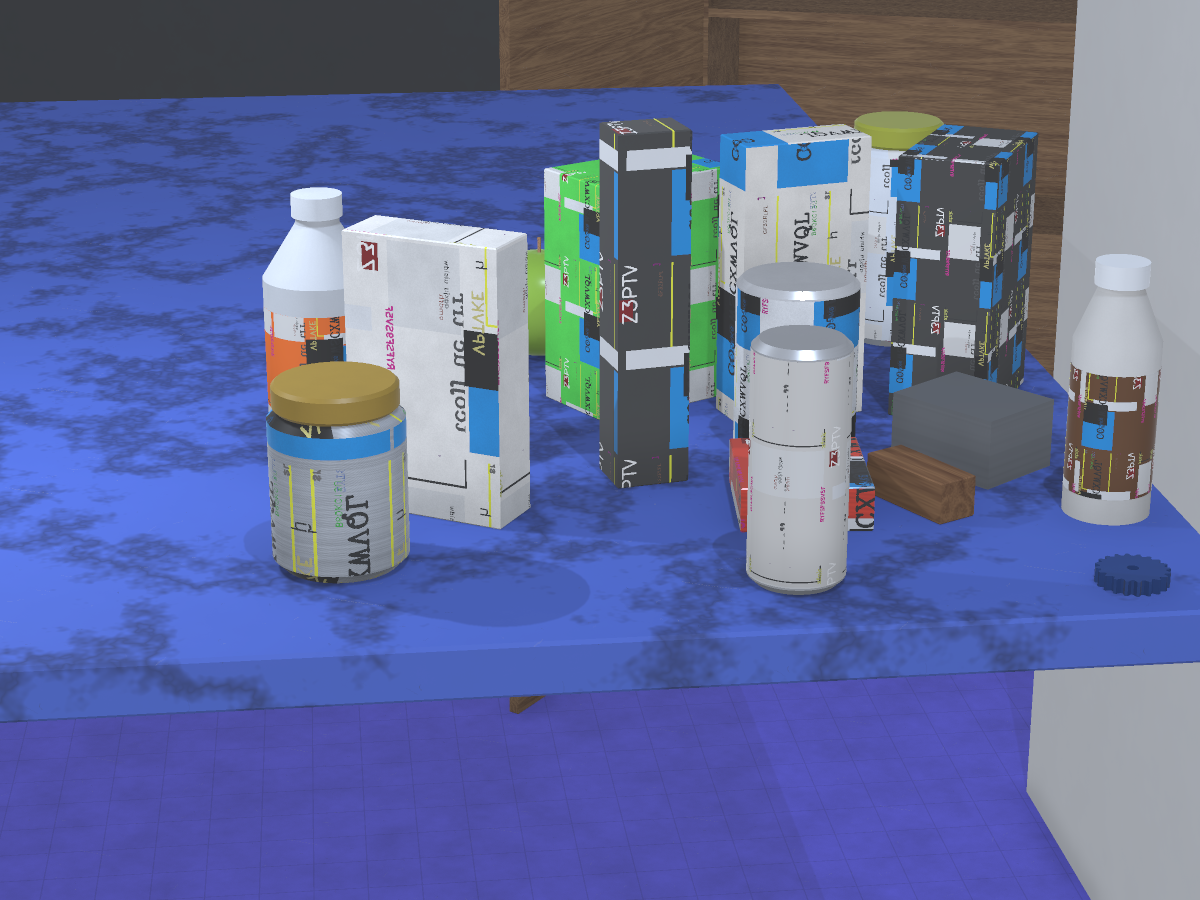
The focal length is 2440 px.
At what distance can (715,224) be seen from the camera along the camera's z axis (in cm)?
154.5

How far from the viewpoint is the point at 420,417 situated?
1365 millimetres

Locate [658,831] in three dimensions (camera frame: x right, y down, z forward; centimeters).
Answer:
(6.7, 43.8, 280.2)

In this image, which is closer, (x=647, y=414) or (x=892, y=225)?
(x=647, y=414)

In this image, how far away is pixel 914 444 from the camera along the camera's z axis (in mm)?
1459

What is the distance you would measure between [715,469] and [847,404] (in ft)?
0.71

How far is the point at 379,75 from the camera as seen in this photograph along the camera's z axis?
4.21 meters

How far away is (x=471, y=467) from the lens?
136.1 centimetres

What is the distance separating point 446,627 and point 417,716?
1.87 meters

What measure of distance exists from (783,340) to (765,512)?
0.09 m

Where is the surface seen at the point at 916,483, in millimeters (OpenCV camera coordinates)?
(179, 19, 1381)

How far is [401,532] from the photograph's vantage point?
1.30 metres

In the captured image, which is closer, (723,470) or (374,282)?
(374,282)

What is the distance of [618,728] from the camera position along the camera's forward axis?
3.05m

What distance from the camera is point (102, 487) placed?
4.691 ft

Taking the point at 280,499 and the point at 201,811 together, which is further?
the point at 201,811

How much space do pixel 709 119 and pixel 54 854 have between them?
1.12m
